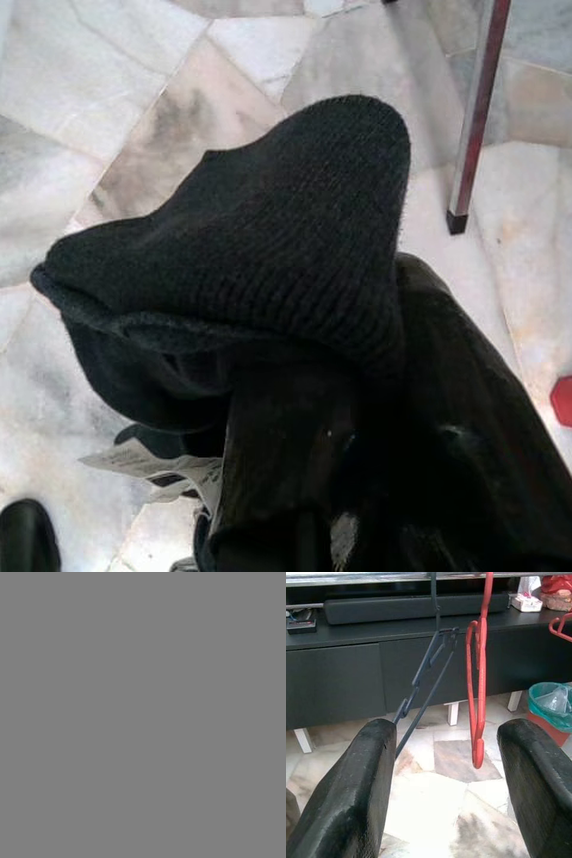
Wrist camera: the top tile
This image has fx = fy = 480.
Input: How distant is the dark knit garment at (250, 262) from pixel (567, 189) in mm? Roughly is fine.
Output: approx 838 mm
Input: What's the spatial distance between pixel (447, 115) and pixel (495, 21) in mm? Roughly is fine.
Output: The distance is about 250 mm.
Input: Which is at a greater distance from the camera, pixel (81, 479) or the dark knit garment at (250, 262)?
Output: Pixel (81, 479) is the more distant one.
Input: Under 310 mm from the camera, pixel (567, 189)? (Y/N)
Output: N
